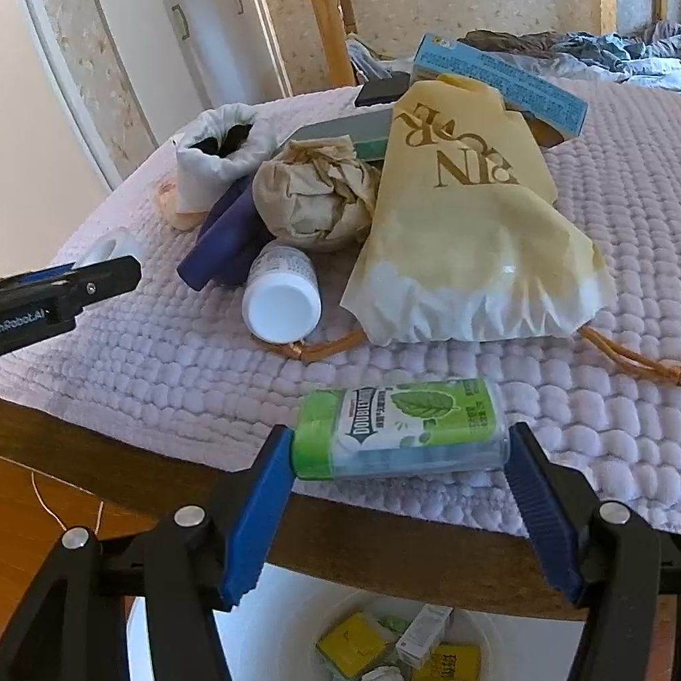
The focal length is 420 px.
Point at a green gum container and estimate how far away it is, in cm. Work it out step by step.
Position in the image: (400, 430)
Endpoints: (293, 437), (504, 422)
Apparent size = √((504 - 293)² + (437 - 422)²) = 212 px
Actual size ≈ 5.9 cm
Depth = focal length × actual size / apparent size = 420 × 5.9 / 212 = 11.7 cm
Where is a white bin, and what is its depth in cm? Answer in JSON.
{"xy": [289, 635], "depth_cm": 31.0}
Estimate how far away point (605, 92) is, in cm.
31.4
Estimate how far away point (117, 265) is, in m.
0.17
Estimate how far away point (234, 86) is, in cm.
140.7
